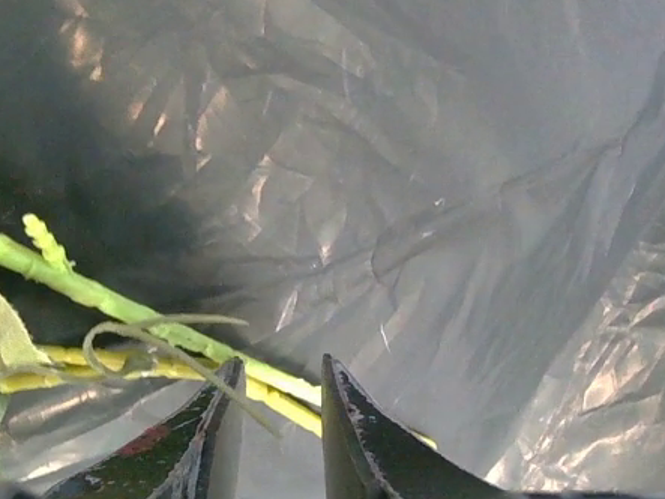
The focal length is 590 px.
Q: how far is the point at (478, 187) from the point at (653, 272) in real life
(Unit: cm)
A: I'd say 14.0 cm.
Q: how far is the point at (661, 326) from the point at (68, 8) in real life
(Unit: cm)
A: I'd say 28.9 cm.
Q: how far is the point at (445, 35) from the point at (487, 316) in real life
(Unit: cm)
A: I'd say 10.9 cm.
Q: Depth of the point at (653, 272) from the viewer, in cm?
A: Looks like 28.2 cm.
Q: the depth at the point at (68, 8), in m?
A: Depth: 0.105 m.
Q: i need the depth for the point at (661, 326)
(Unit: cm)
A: 29.1 cm, roughly.
